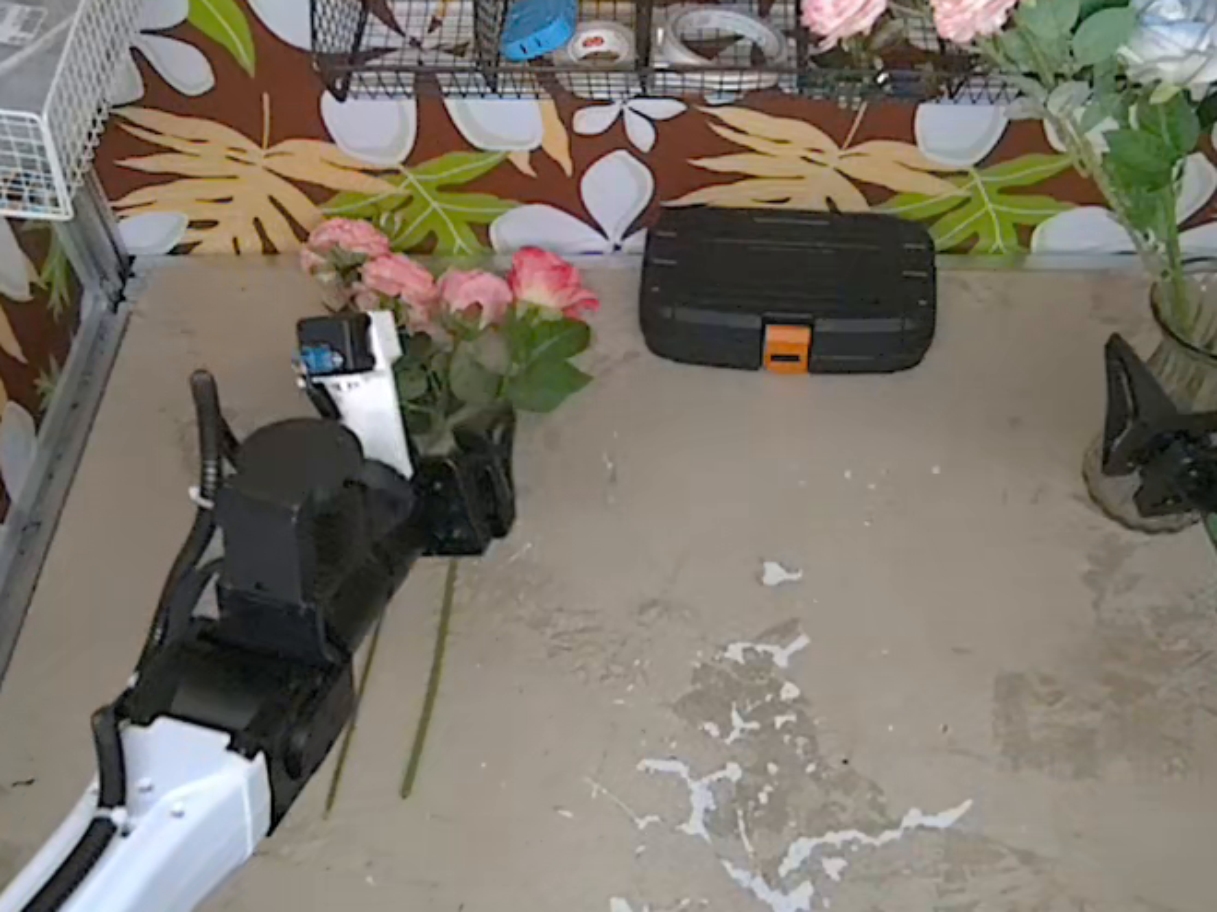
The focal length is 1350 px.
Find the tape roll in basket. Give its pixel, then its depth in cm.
(725, 32), 100.2 cm
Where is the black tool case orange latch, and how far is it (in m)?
(732, 290), 1.146 m
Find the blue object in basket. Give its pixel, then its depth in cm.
(537, 24), 97.1 cm
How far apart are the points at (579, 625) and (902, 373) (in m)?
0.358
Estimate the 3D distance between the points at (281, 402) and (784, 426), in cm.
42.0
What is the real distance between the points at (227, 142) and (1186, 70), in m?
0.789
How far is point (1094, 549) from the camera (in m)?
1.047
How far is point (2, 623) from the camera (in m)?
1.065
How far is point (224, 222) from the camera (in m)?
1.245
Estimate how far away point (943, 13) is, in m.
0.762
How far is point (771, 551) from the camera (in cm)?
104.7
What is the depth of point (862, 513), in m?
1.069
